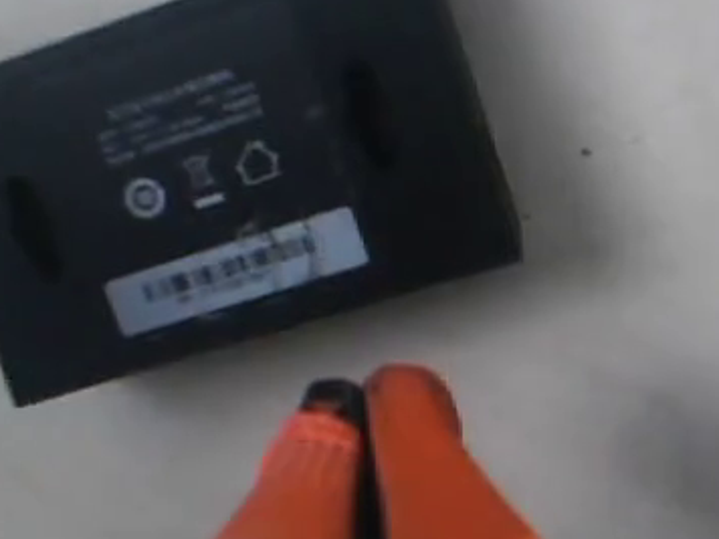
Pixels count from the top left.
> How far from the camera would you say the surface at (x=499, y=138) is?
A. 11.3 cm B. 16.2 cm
B. 16.2 cm
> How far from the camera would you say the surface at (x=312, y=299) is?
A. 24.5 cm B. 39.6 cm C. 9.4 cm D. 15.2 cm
D. 15.2 cm
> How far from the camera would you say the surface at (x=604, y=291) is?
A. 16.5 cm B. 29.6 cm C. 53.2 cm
A. 16.5 cm
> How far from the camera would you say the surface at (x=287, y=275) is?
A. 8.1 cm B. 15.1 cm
B. 15.1 cm
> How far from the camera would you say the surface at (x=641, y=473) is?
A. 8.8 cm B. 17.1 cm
B. 17.1 cm
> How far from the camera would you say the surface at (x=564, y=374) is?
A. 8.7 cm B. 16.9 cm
B. 16.9 cm
